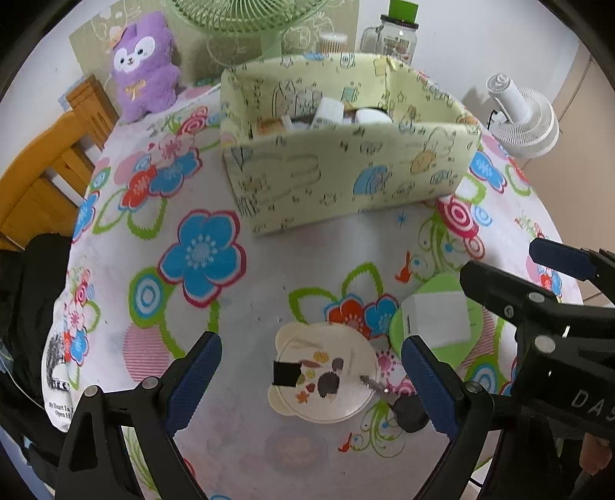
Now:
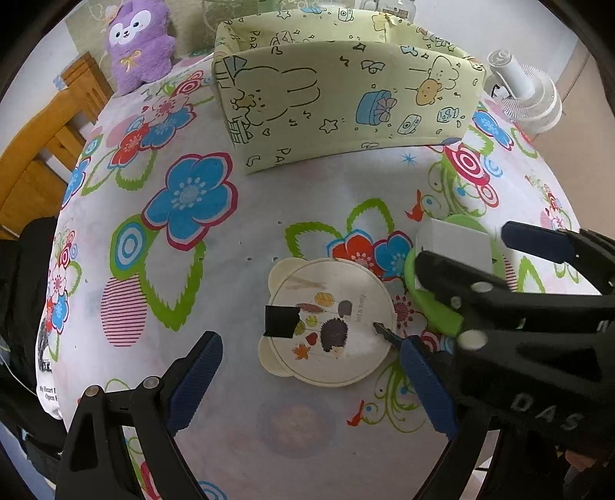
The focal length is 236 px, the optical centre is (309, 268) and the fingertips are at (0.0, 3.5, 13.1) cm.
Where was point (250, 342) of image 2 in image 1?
[261, 388]
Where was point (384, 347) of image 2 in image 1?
[368, 393]
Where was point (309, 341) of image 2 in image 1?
[308, 389]
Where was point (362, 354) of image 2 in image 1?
[351, 399]
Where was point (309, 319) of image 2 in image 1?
[308, 372]
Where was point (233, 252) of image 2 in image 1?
[244, 312]
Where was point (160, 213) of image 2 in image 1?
[175, 269]
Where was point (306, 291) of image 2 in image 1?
[306, 350]
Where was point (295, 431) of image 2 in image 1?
[295, 455]
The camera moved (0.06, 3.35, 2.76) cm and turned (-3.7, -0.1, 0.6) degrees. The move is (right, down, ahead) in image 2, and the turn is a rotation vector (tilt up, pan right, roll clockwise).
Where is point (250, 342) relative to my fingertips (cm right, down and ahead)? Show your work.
In image 1: (261, 388)
Lens distortion: too large to triangulate
Depth: about 13.1 cm
Right of the camera: about -3.5 cm
Down from the camera: about 4.3 cm
From the fingertips = (right, down, depth) - fingertips = (-3.5, 4.3, 13.1) - (0.0, 3.5, 13.1) = (-3.5, 0.8, 0.0) cm
Would closing now pinch that exact spot? maybe
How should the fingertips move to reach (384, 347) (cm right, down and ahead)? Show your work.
In image 1: (368, 393)
Lens distortion: too large to triangulate
Depth: about 12.3 cm
Right of the camera: about 4.2 cm
Down from the camera: about 4.4 cm
From the fingertips = (right, down, depth) - fingertips = (4.2, 4.4, 12.3) - (0.0, 3.5, 13.1) = (4.2, 0.9, -0.8) cm
Would closing now pinch that exact spot? maybe
